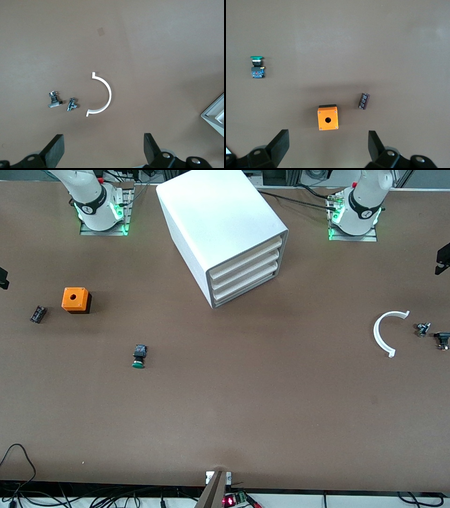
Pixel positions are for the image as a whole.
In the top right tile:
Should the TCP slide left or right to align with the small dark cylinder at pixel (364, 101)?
right
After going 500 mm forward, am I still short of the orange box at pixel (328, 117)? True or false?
false
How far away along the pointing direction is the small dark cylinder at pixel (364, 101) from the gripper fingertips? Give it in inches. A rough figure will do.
about 14 in
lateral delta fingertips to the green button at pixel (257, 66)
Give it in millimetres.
left 280 mm
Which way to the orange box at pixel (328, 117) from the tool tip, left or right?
left
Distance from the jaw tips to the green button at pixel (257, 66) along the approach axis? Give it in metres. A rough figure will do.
about 0.34 m
